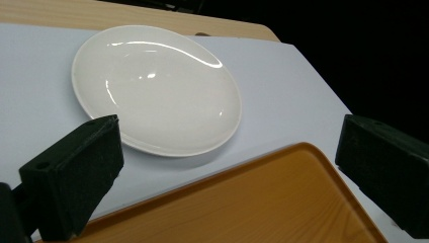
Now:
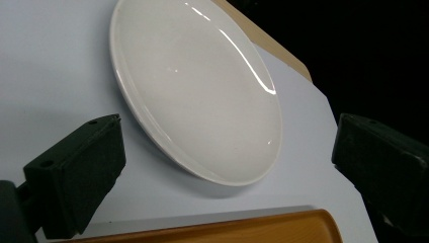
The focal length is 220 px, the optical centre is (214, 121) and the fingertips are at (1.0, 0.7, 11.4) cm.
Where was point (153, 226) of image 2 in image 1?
[148, 197]
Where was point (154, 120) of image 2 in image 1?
[127, 134]
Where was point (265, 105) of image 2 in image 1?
[216, 79]
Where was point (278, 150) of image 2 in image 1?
[239, 111]
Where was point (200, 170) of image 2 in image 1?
[177, 152]
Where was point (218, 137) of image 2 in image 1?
[185, 124]
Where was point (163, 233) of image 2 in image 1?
[157, 198]
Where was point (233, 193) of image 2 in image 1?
[212, 158]
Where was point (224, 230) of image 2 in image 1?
[208, 184]
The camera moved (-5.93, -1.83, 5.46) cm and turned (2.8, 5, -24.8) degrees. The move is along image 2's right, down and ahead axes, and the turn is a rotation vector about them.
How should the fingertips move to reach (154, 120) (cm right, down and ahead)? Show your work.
Same point in image 1: (127, 134)
Lens distortion: small
Without the rotation = (127, 134) rotated by (-2.8, -5, 24.8) degrees = (105, 102)
Parallax in x = 105 - 154 = -49 px
Pixels from centre = 105 - 214 = -109 px
Depth = (focal length * move right - pixels from centre * move ahead) / parallax = (220 * (-5.93) - (-109) * 5.46) / (-49) = (-1304.6 - (-595.14)) / (-49) = -709.46 / (-49) = 14.5 cm
Right of the camera = (x - centre x) * depth / focal length = (154 - 214) * 14.5 / 220 = -4.0 cm
Down from the camera = (y - centre y) * depth / focal length = (120 - 121) * 14.5 / 220 = -0.1 cm
Offset = (right, down, depth) - fingertips = (-4.0, -0.1, 14.5) - (1.0, 0.7, 11.4) = (-5.0, -0.8, 3.1) cm
Between the fingers? no
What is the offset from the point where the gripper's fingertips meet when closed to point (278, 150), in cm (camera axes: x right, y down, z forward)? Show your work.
Same point in image 1: (239, 111)
Lens distortion: small
Without the rotation = (239, 111) rotated by (-2.8, -5, 24.8) degrees = (220, 129)
Parallax in x = 220 - 278 = -58 px
Pixels from centre = 220 - 214 = 6 px
Depth = (focal length * move right - pixels from centre * move ahead) / parallax = (220 * (-5.93) - 6 * 5.46) / (-58) = (-1304.6 - 32.76) / (-58) = -1337.36 / (-58) = 23.1 cm
Right of the camera = (x - centre x) * depth / focal length = (278 - 214) * 23.1 / 220 = 6.7 cm
Down from the camera = (y - centre y) * depth / focal length = (150 - 121) * 23.1 / 220 = 3.0 cm
Offset = (right, down, depth) - fingertips = (6.7, 3.0, 23.1) - (1.0, 0.7, 11.4) = (5.7, 2.3, 11.7) cm
Between the fingers? no
